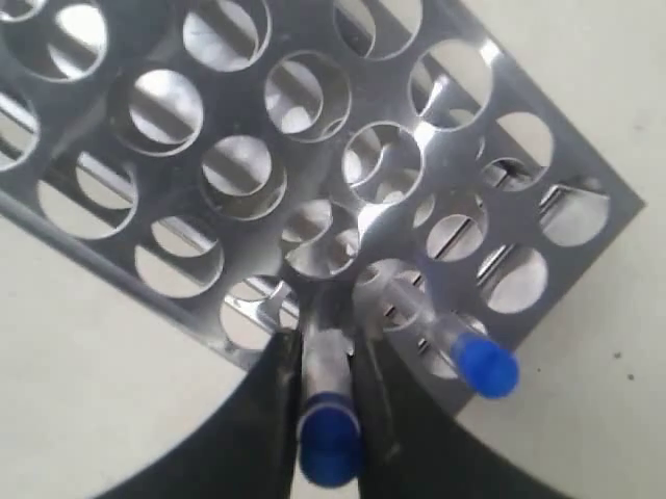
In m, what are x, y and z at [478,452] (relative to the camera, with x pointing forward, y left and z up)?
(0.071, -0.020, -0.031)

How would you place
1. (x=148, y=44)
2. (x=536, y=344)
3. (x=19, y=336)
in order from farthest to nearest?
(x=536, y=344)
(x=19, y=336)
(x=148, y=44)

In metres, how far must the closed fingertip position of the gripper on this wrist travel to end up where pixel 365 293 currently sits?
0.030

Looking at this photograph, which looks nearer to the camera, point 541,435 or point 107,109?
point 107,109

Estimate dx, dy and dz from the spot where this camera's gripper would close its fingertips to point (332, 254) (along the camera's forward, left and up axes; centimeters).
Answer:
(2.1, -0.1, 2.5)

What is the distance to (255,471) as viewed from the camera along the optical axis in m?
0.064

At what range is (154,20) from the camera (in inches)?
4.56

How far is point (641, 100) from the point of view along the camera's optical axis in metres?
0.238

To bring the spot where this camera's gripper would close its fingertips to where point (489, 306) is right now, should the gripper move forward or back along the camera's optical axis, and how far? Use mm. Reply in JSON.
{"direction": "forward", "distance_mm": 29}

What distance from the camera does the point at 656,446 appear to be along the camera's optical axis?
0.289 metres

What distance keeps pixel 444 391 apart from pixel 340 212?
63 millimetres

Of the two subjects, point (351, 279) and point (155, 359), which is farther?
point (155, 359)

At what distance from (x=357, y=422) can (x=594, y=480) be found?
26.1 cm

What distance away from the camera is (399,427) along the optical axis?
3.02 inches

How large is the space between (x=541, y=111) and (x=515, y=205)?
25 mm

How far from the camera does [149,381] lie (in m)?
0.225

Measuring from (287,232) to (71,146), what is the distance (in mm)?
55

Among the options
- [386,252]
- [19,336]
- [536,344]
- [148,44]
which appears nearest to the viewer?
[148,44]

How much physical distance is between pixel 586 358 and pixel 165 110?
23.5 cm

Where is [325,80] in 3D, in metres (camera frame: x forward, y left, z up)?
(0.130, 0.002, 0.037)

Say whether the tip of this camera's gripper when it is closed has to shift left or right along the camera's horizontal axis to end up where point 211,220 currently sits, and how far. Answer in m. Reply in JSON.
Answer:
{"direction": "left", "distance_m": 0.029}

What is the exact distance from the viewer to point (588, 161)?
0.458 feet

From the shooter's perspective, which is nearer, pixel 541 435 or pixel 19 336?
pixel 19 336

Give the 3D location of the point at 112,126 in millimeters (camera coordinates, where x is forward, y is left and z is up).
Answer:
(119, 51, 24)

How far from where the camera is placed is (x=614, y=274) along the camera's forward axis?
0.258 m

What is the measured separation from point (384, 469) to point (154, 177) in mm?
84

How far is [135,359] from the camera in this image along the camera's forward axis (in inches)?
8.72
